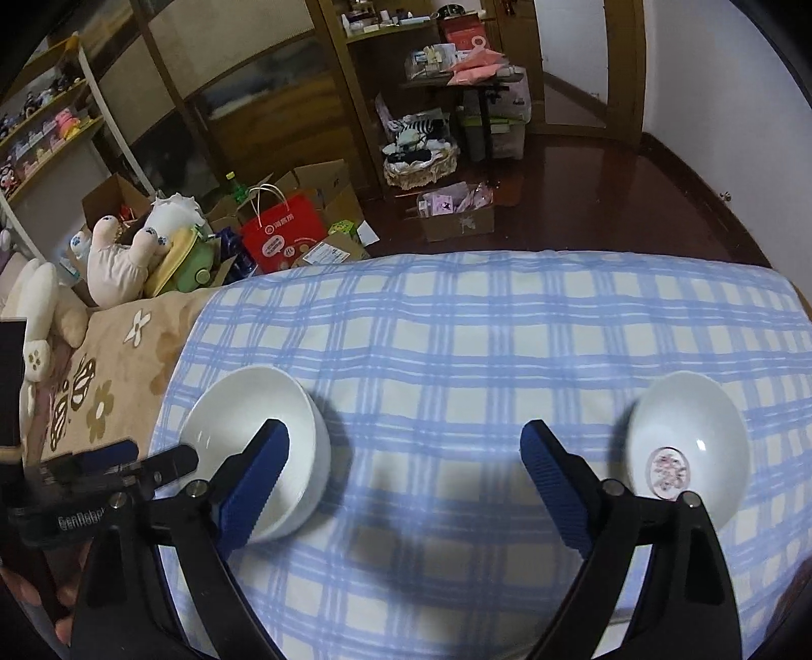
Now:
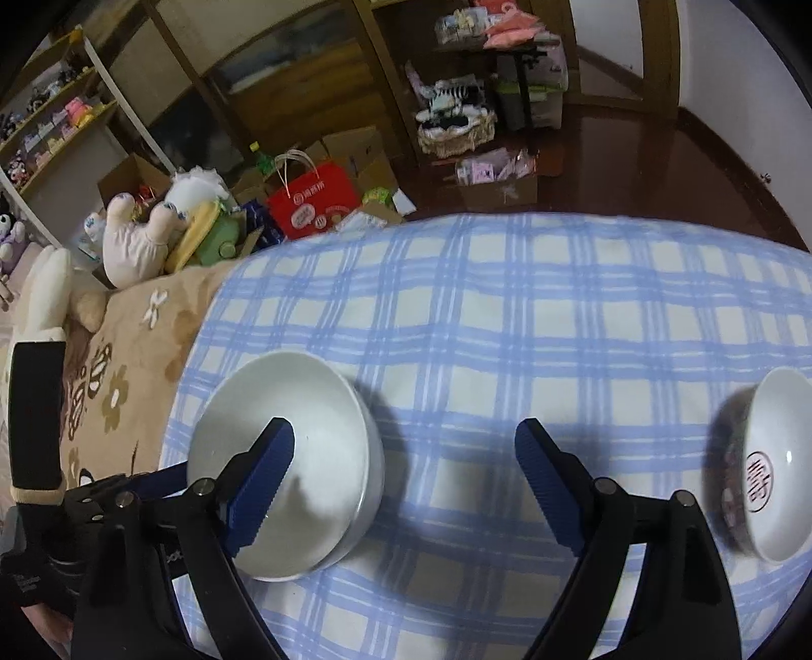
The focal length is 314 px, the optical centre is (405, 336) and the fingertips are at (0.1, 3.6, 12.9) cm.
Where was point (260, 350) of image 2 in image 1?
[235, 367]
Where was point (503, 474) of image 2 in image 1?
[421, 461]
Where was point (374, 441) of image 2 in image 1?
[323, 438]
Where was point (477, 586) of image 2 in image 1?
[406, 554]
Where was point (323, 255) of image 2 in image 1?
[288, 287]
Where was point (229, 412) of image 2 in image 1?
[208, 419]
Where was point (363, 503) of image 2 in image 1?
[309, 486]
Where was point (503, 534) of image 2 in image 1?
[424, 509]
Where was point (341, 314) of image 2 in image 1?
[302, 338]
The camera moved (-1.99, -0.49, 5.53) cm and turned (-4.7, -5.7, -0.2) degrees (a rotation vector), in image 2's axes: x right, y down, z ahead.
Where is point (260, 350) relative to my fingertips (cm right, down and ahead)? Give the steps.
Same point in image 1: (235, 367)
Lens distortion: too large to triangulate
Depth ≈ 25.8 cm
Right of the camera ≈ -12.8 cm
Down from the camera ≈ 1.2 cm
Offset = (right, down, depth) - fingertips = (-12.8, 1.2, 25.8) - (0.1, 3.6, 12.9) = (-12.9, -2.4, 12.9) cm
Between the fingers? no
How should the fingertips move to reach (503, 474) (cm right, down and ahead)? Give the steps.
Same point in image 1: (421, 461)
Lens distortion: too large to triangulate
Depth ≈ 14.9 cm
Right of the camera ≈ 5.2 cm
Down from the camera ≈ 7.3 cm
Offset = (right, down, depth) - fingertips = (5.2, 7.3, 14.9) - (0.1, 3.6, 12.9) = (5.1, 3.7, 2.0) cm
Between the fingers? no
